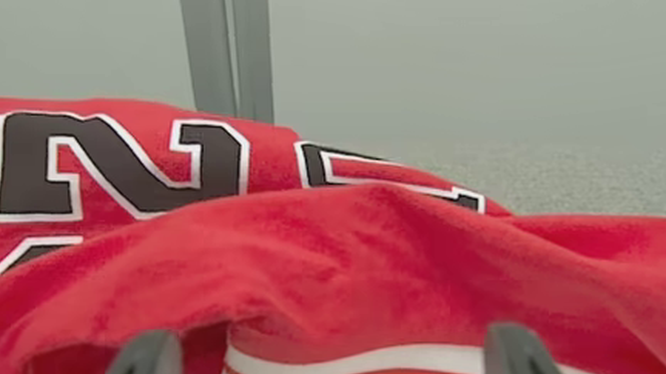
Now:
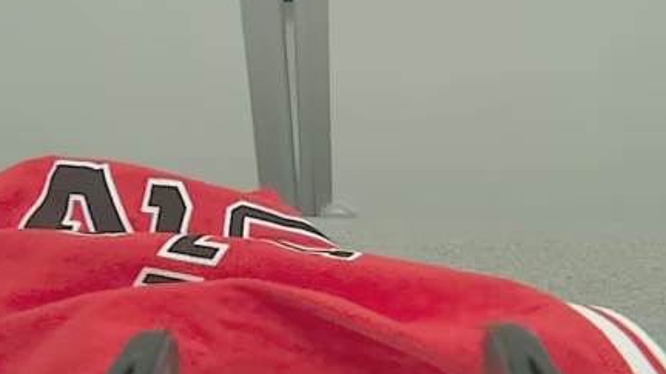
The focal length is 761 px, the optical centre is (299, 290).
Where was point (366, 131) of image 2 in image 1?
[308, 48]
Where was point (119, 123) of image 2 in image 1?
[39, 42]
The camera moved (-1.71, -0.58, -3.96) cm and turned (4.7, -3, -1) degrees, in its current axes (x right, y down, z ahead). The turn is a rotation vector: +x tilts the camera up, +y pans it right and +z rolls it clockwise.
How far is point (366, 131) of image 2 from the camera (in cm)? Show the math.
Same point in image 1: (308, 48)
Lens distortion: small
With the camera's turn undone = (308, 48) rotated by (-4.7, 3, 1) degrees = (351, 115)
Parallax in y = 115 - 131 = -16 px
Pixels from centre = 115 - 290 = -175 px
Depth = (focal length × move down - pixels from centre × move ahead) / parallax = (761 × (-0.58) - (-175) × (-3.96)) / (-16) = (-441.38 - 693) / (-16) = -1134.38 / (-16) = 70.9 cm
